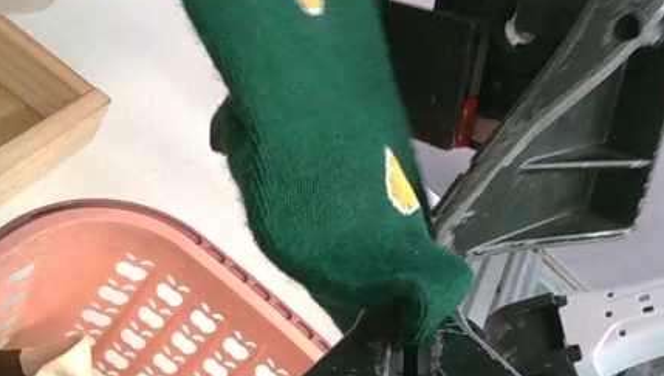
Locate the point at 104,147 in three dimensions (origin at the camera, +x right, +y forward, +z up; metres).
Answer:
(-0.183, 0.573, 0.032)

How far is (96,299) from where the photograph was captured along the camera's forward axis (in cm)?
36.7

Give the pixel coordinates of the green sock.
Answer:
[304, 67]

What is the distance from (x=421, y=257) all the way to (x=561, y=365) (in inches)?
16.43

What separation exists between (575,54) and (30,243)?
0.24 m

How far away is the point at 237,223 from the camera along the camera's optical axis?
601mm

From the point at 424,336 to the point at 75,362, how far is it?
27.4 cm

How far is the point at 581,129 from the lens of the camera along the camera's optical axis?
18.6cm

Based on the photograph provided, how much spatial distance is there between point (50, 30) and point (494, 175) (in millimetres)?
551

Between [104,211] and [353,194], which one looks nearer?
[353,194]

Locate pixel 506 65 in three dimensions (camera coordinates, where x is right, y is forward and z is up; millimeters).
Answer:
(65, 242, 45)

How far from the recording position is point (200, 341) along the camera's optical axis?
364 millimetres

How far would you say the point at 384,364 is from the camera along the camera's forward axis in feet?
0.30

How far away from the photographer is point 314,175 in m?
0.12

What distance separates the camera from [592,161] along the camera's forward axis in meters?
0.19

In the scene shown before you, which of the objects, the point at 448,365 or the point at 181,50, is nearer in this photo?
the point at 448,365

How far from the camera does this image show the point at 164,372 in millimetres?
384

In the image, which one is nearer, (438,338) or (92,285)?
(438,338)
